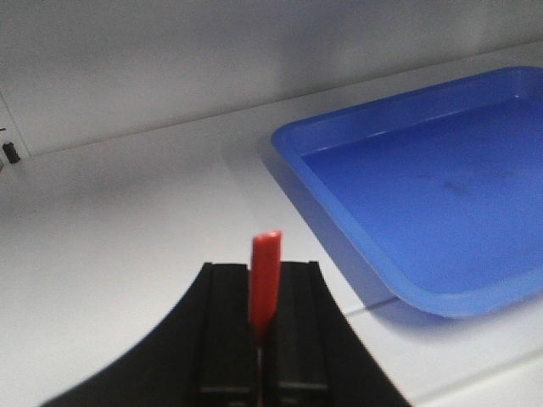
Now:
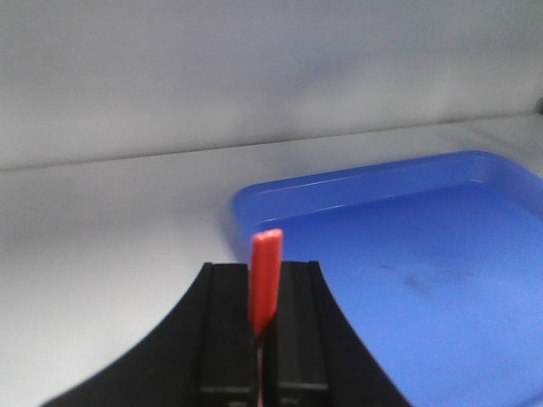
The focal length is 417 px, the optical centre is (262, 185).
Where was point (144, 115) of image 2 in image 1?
[195, 81]
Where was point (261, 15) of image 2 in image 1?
out of view
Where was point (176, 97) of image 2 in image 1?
[220, 61]
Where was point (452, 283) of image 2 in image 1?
[490, 181]
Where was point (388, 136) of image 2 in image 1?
[427, 72]
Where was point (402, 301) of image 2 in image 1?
[441, 199]
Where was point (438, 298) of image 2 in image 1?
[476, 194]
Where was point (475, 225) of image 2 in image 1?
[515, 134]
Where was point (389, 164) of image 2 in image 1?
[425, 90]
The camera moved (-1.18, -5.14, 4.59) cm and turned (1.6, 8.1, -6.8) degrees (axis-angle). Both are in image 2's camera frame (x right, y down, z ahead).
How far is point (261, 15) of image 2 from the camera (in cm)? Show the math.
Same point in image 1: out of view, so can't triangulate
Depth ≈ 45.6 cm
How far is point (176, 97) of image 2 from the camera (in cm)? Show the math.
Same point in image 1: (220, 61)
Lens distortion: small
Corrected for the turn = (220, 61) rotated by (-1.6, -8.1, 6.8) degrees = (175, 63)
Parallax in y = 63 − 97 = -34 px
Pixels from centre = 63 − 185 = -122 px
Depth = (focal length × move down − pixels from centre × move ahead) / parallax = (417 × (-5.14) − (-122) × 4.59) / (-34) = (-2143.38 − (-559.98)) / (-34) = -1583.4 / (-34) = 46.6 cm
